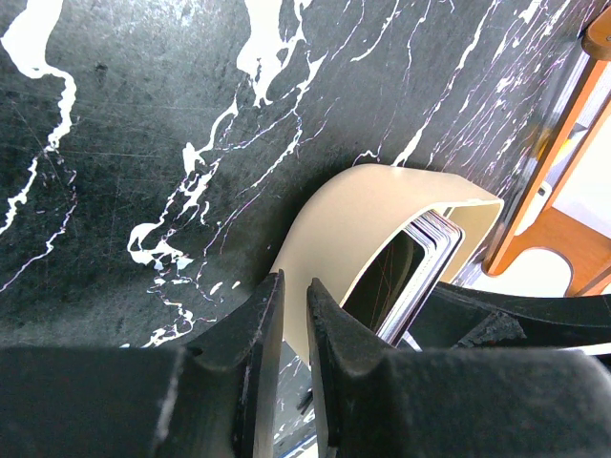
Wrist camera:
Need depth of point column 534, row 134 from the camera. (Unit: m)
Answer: approx. 0.391m
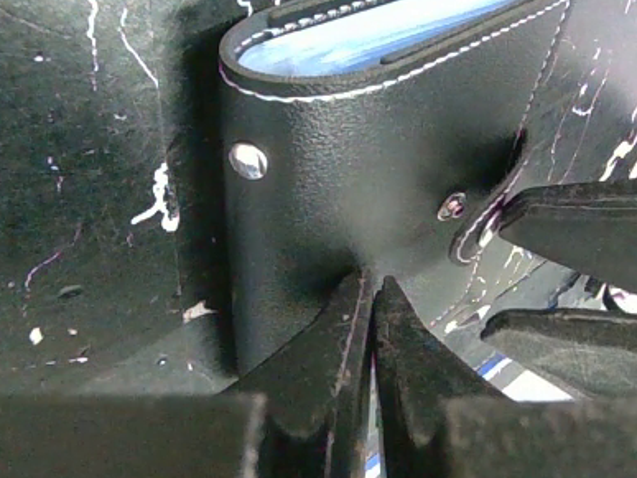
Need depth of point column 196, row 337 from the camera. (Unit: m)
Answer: approx. 0.149m
